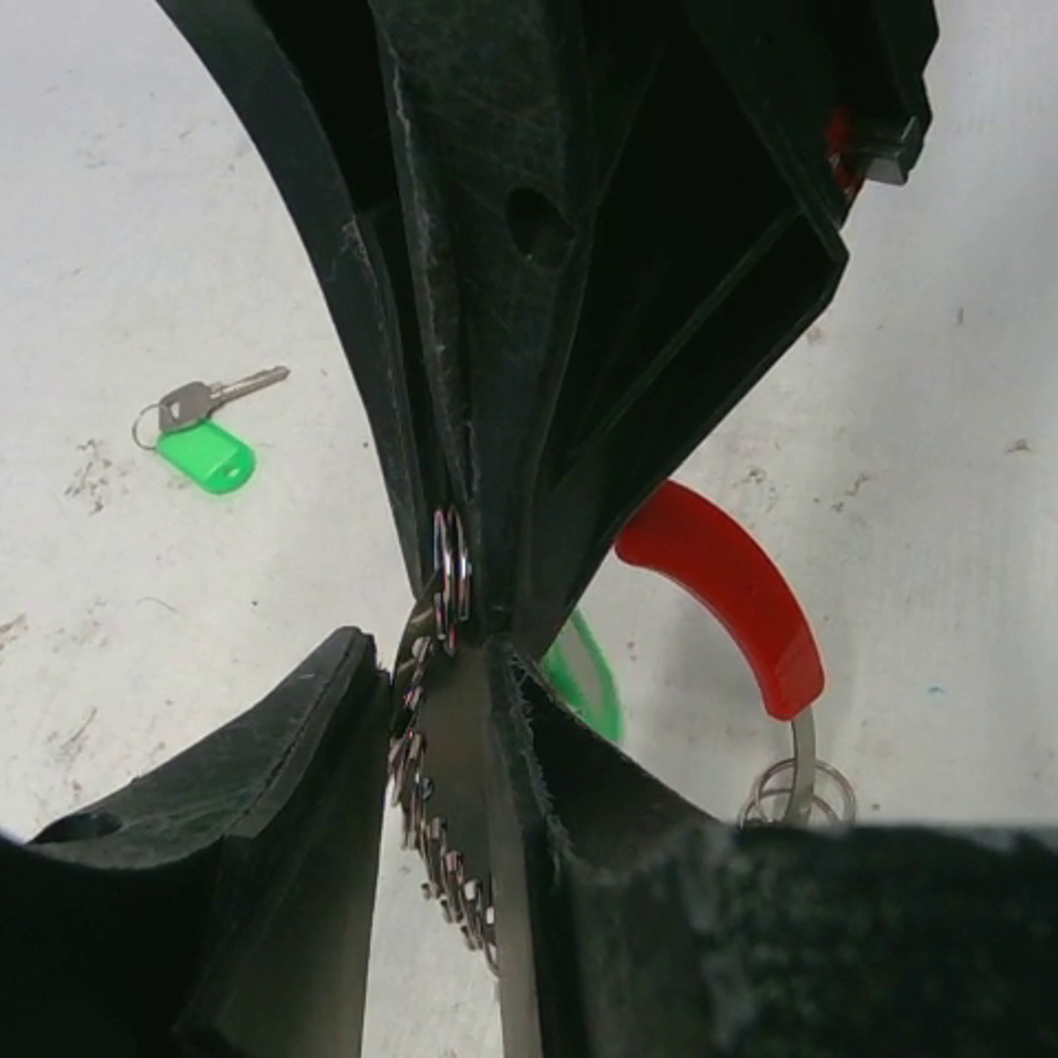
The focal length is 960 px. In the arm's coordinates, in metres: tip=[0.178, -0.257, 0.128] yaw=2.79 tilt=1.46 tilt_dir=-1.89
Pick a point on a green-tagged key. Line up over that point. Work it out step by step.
Green-tagged key: at (201, 450)
Spot straight below the gripper: (427, 648)
Offset right in the image ≈ -0.129 m
Offset up in the image ≈ 0.152 m
Image right, in the arm's axes = (cos(yaw), sin(yaw)) = (cos(2.79), sin(2.79)) = (-0.939, 0.344)
Image up, in the arm's axes = (-sin(yaw), cos(yaw)) = (-0.344, -0.939)
Move = offset right × image right + offset up × image up = -0.129 × (-0.939, 0.344) + 0.152 × (-0.344, -0.939) = (0.069, -0.187) m
New position = tip + move = (0.178, -0.257) + (0.069, -0.187) = (0.247, -0.444) m
Length of the move = √(0.069² + (-0.187)²) = 0.199 m
Lined up before moving (within 0.02 m)? 0.199 ≥ 0.02, so no
